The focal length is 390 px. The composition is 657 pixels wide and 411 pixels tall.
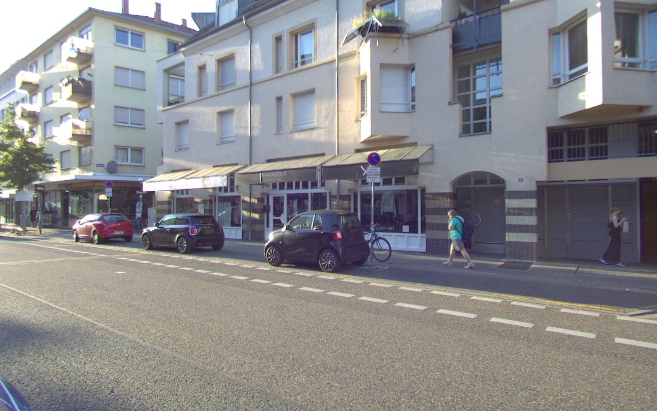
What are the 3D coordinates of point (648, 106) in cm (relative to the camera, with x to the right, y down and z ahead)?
(795, -240, 991)

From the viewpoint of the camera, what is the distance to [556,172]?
1122 cm

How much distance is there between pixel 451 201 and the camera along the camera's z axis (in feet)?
41.9

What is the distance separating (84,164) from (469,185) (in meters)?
29.4

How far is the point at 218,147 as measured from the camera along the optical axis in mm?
19978

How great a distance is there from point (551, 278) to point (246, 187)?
44.0 feet

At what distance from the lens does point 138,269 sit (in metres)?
9.82

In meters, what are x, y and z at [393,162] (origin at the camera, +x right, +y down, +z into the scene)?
(2.07, -1.35, 12.49)

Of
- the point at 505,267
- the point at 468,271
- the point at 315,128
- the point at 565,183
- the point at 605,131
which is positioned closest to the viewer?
the point at 468,271

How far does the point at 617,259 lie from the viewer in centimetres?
1060

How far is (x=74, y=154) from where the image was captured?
102 ft

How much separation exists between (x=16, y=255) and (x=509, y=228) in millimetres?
16646

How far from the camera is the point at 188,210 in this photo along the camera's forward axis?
22.5 meters

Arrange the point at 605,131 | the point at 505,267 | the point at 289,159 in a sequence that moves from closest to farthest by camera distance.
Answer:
the point at 505,267
the point at 605,131
the point at 289,159

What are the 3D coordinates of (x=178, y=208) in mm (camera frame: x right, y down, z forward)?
(-9466, 204, 24065)

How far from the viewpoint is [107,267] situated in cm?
1026

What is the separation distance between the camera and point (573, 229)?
39.6 ft

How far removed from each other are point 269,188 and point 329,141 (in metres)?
4.02

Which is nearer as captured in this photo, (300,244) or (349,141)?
(300,244)

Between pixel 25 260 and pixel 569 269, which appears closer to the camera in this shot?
pixel 569 269

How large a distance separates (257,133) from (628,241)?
47.2ft

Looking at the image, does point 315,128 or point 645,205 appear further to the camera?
point 315,128

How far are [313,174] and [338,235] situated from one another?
5.11 meters
